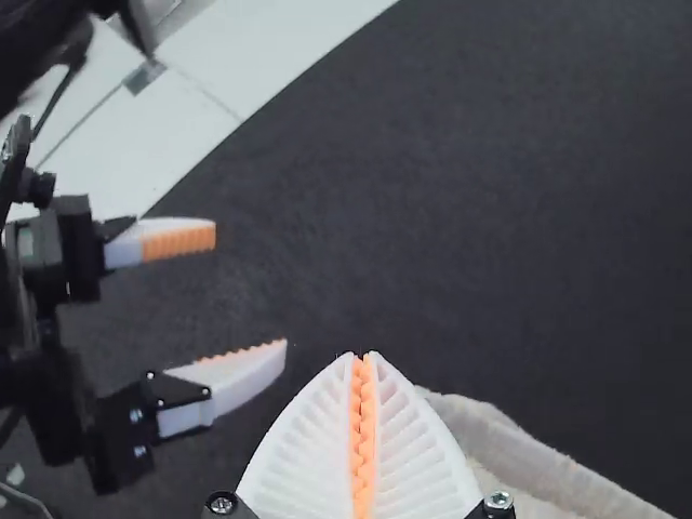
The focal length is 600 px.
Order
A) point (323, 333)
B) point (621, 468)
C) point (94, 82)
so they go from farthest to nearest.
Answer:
point (94, 82)
point (323, 333)
point (621, 468)

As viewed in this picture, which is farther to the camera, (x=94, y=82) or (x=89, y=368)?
(x=94, y=82)

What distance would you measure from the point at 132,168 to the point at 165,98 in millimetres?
87

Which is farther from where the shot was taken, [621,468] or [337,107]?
[337,107]

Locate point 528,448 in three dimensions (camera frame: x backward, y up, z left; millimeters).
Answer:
(-245, -78, -77)

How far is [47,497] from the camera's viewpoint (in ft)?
1.05

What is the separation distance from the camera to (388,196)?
35.6cm

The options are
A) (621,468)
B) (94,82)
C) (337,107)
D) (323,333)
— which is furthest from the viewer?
(94,82)

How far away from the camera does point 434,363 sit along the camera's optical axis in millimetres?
294

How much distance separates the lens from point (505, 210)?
327mm

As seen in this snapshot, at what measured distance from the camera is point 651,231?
11.46 inches

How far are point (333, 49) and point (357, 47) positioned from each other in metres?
0.02

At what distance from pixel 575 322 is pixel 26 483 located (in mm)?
365

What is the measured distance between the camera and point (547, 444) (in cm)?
25.5

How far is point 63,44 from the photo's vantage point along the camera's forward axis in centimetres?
69.9

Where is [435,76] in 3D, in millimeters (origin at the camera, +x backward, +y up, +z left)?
(-400, 139, -57)

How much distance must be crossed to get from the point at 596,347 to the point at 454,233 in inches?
4.12

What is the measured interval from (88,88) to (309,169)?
0.40m

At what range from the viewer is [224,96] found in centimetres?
49.4

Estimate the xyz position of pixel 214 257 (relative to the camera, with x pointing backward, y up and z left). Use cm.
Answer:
(-37.4, 0.9, 8.9)

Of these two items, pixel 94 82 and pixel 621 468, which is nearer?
pixel 621 468

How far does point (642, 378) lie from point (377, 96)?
26.3 centimetres

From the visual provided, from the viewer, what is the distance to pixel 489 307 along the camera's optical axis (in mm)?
300
